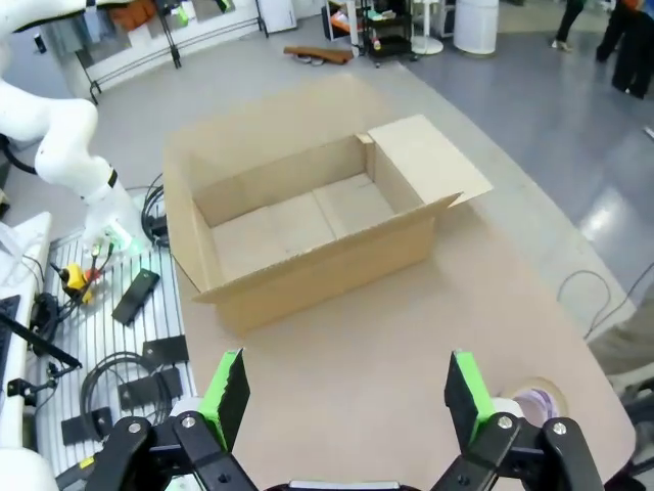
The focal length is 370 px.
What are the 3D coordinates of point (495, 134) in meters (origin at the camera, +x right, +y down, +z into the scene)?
(1.089, -0.779, 2.173)

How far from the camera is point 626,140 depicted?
6.790 feet

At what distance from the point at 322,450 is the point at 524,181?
6.442 feet

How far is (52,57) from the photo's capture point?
2.502 m

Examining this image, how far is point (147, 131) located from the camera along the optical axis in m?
2.631

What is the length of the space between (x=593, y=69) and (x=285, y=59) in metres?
3.112

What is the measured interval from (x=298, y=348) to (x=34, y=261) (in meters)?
0.886

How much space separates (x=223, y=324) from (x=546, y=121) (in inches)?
103.45

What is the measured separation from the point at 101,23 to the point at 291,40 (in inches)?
78.78

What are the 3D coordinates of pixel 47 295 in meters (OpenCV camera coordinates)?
(-0.741, 0.108, 0.777)

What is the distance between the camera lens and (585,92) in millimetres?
2475

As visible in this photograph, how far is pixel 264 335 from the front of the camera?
574 mm

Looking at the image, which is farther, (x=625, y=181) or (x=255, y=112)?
(x=625, y=181)

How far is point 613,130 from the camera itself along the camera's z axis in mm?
2149

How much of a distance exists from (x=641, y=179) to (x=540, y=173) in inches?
34.11

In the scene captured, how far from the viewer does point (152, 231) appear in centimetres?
90.9

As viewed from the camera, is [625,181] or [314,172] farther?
[625,181]

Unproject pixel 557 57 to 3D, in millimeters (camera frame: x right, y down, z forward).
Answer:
(2324, -1988, 2877)

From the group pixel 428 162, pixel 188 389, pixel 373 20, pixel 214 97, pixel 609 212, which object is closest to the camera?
pixel 428 162

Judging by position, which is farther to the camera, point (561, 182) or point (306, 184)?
point (561, 182)

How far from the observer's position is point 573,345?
1.610 feet

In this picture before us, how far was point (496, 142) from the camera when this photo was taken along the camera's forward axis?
6.971ft

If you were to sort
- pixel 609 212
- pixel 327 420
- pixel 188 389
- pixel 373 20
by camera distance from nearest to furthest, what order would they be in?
pixel 327 420
pixel 188 389
pixel 609 212
pixel 373 20
